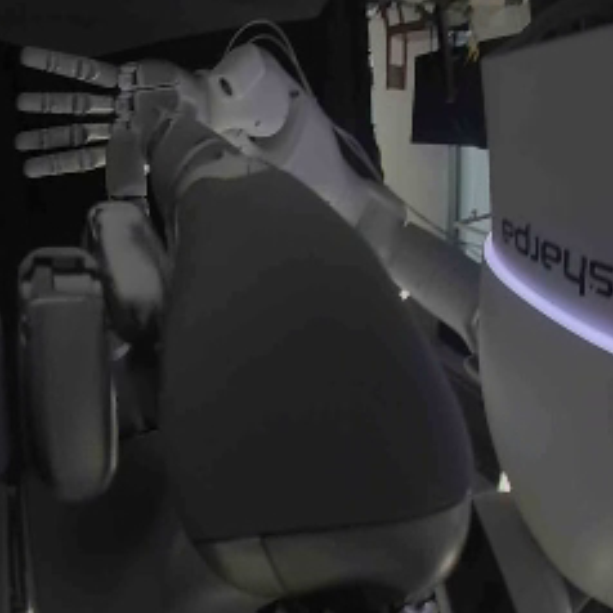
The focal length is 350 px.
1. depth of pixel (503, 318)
27.5 cm.
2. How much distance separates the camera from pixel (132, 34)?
52.3 cm.
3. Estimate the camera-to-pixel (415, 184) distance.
343.9 cm.
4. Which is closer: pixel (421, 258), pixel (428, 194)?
Pixel (421, 258).
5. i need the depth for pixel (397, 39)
263.3 cm.
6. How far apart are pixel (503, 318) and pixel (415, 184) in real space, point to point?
344.7 cm.
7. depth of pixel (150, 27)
51.3 cm.
